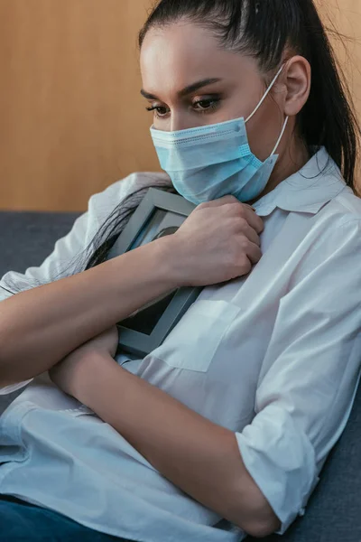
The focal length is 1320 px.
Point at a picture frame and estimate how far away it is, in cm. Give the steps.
Location: (175, 301)
Opposite edges: (144, 355), (159, 189)
Apparent size = sqrt((159 - 144)^2 + (355 - 189)^2) = 167 px
True size ≈ 19.3 cm
Distance = focal length * true size / apparent size = 1320 * 19.3 / 167 = 152.6 cm
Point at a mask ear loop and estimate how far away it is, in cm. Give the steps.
Location: (265, 93)
Opposite edges: (245, 122), (283, 64)
Apparent size = sqrt((283 - 245)^2 + (122 - 64)^2) = 69 px
True size ≈ 7.7 cm
Distance = focal length * true size / apparent size = 1320 * 7.7 / 69 = 147.3 cm
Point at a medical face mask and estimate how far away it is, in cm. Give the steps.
Location: (216, 160)
Opposite edges: (160, 160), (277, 156)
Apparent size = sqrt((277 - 160)^2 + (160 - 156)^2) = 117 px
True size ≈ 13.2 cm
Distance = focal length * true size / apparent size = 1320 * 13.2 / 117 = 148.9 cm
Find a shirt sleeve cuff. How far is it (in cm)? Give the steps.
Location: (279, 462)
Opposite edges: (263, 410), (296, 517)
Apparent size = sqrt((296 - 263)^2 + (517 - 410)^2) = 112 px
True size ≈ 11.2 cm
Distance = focal length * true size / apparent size = 1320 * 11.2 / 112 = 132.0 cm
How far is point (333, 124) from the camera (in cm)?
156.7
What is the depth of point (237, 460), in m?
1.326
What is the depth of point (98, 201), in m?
1.688
